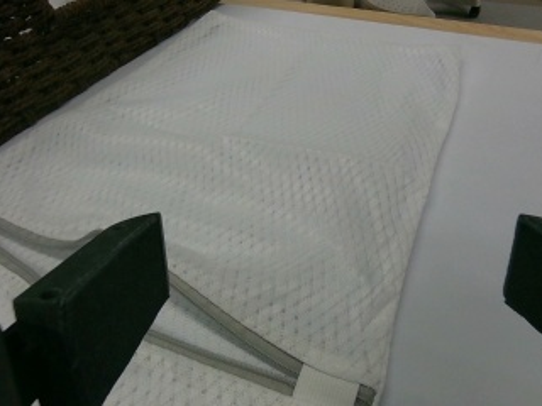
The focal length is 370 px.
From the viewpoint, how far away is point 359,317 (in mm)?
165

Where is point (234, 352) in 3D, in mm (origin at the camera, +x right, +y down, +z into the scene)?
(-15, 65, 162)

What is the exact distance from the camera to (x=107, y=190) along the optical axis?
0.24 meters

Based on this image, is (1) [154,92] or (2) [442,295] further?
(1) [154,92]

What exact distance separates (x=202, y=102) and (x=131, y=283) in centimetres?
24.6

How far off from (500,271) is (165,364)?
16.4cm

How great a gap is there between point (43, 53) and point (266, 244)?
0.787 ft

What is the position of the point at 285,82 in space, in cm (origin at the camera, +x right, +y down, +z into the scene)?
(1.3, -10.4, 31.6)

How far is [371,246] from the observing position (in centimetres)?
19.1

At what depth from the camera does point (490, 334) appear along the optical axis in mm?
154

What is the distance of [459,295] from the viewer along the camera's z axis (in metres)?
0.17

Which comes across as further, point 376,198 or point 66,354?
point 376,198

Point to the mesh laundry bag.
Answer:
(283, 153)

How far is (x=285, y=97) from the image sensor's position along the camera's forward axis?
0.981 ft

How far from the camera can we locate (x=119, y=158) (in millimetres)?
261

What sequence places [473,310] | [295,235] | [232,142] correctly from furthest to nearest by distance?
[232,142] > [295,235] > [473,310]

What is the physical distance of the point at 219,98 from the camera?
1.002 feet

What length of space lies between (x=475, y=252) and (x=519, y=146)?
0.10m
